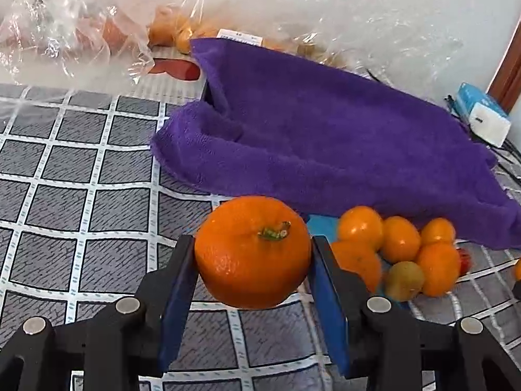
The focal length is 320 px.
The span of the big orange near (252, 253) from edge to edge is 3.9 cm.
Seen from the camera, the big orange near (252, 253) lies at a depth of 9.8 cm.
